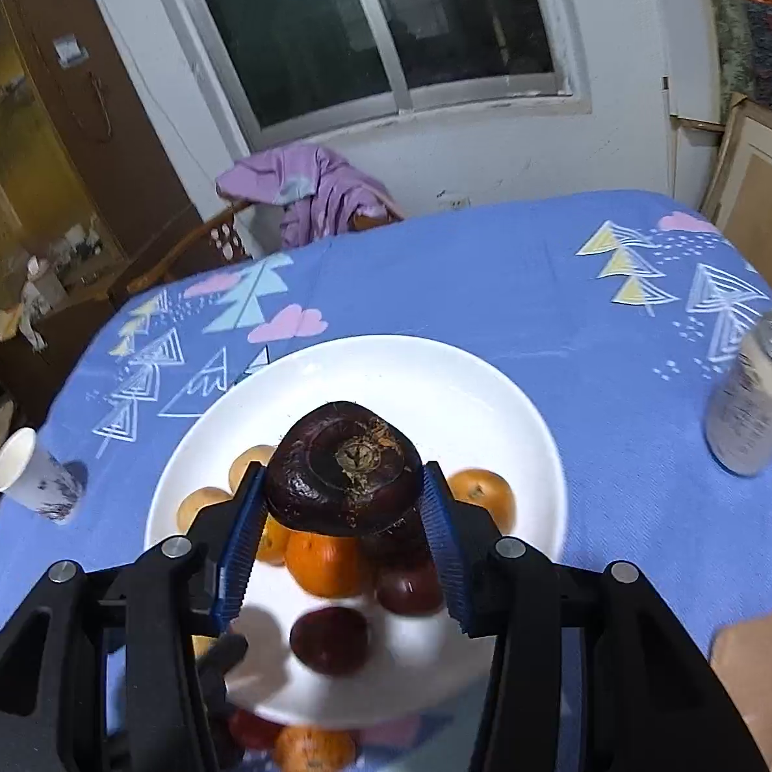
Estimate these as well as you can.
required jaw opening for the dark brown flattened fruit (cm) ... 4.5
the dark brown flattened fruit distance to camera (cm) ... 10.6
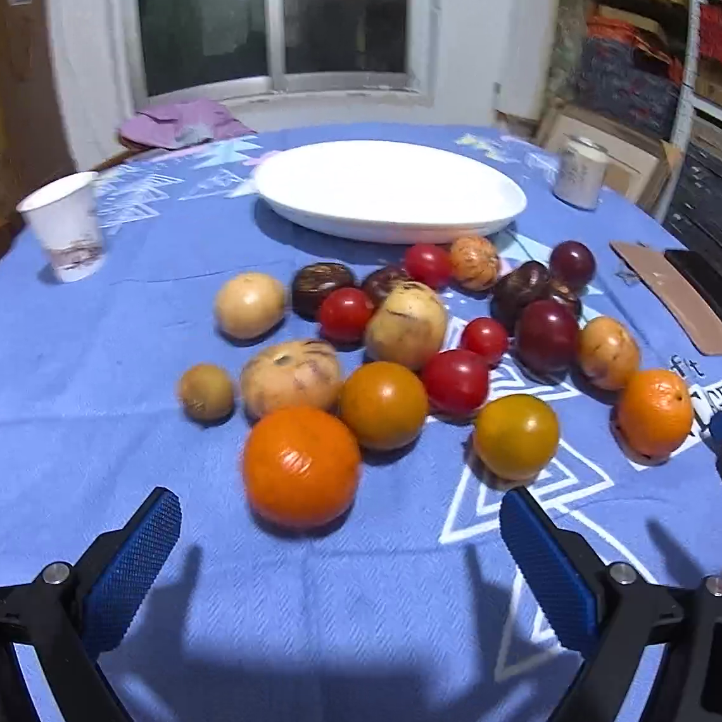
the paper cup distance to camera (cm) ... 24.2
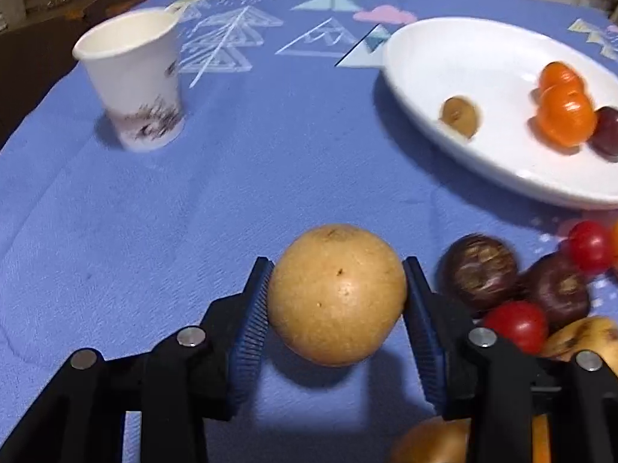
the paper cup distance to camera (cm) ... 19.6
